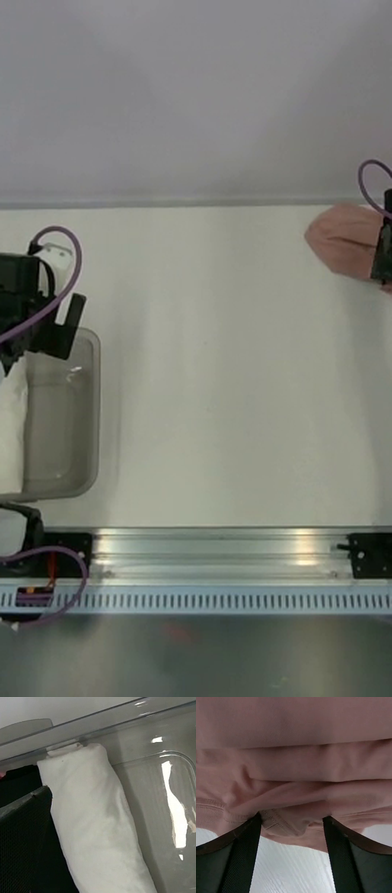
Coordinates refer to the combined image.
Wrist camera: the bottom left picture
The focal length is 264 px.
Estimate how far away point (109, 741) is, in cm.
32.1
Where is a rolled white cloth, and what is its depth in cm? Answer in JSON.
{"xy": [98, 822], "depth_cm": 28.2}
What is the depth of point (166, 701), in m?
0.210
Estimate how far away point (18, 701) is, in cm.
34.5
